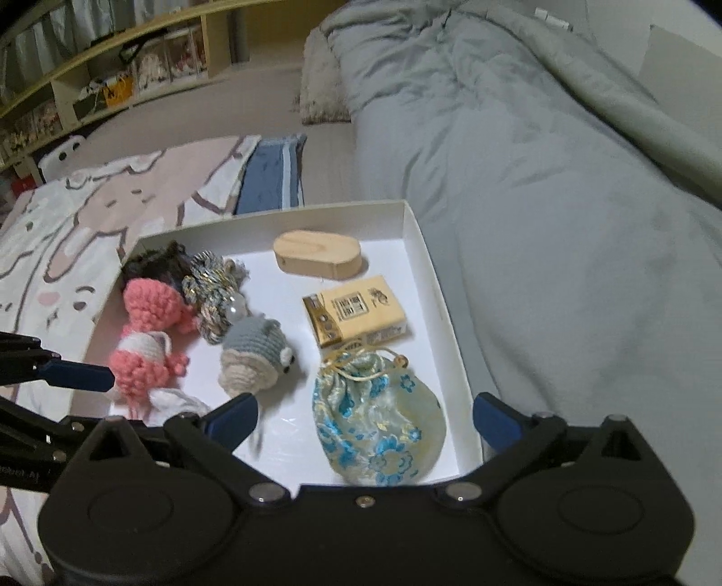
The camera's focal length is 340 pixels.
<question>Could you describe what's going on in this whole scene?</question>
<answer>A shallow white box holds small items, including crocheted toys, a wooden block, a small yellowish package and a flowered drawstring pouch. It sits among soft bedding, with a cartoon-print blanket on the left and a grey cover on the right. Black gripper parts with blue pads reach in from the bottom and left edges, and a shelf stands in the background.</answer>
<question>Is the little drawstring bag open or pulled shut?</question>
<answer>Pulled shut</answer>
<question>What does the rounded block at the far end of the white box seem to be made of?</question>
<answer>Light-coloured wood</answer>
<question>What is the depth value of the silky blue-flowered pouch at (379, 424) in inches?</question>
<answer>8.2</answer>
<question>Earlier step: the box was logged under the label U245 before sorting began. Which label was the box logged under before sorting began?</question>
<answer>The box was logged under the label U245.</answer>
